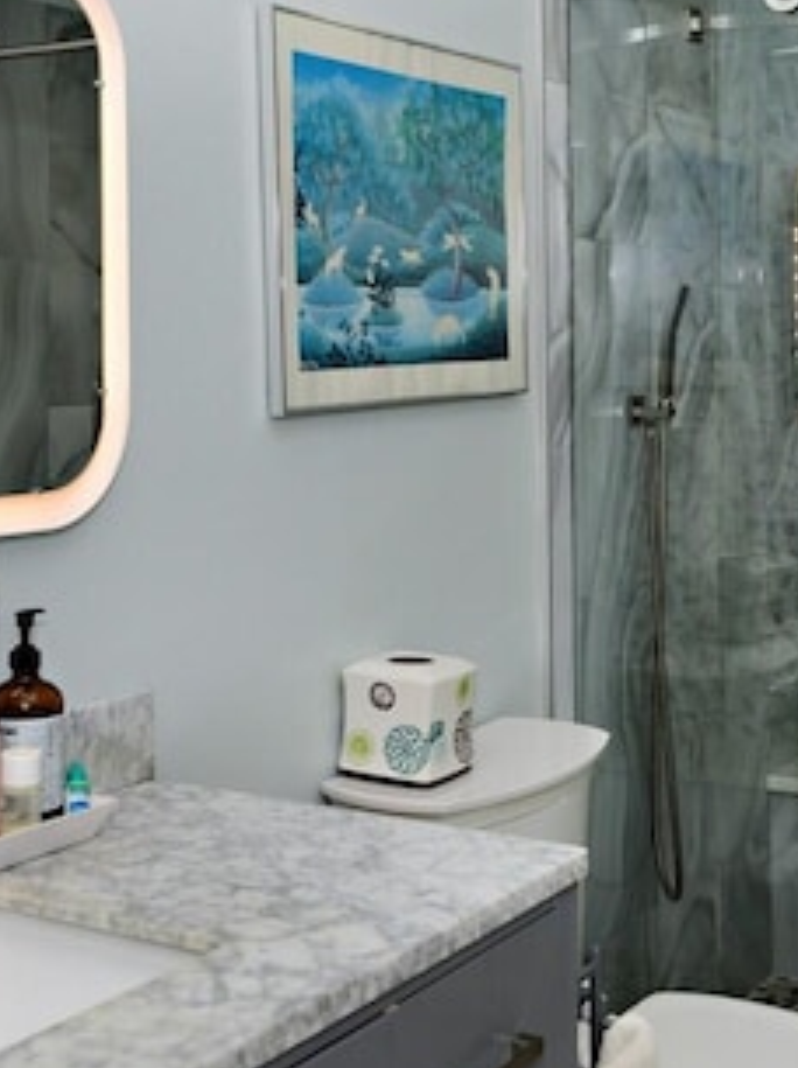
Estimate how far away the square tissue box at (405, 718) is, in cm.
232.0
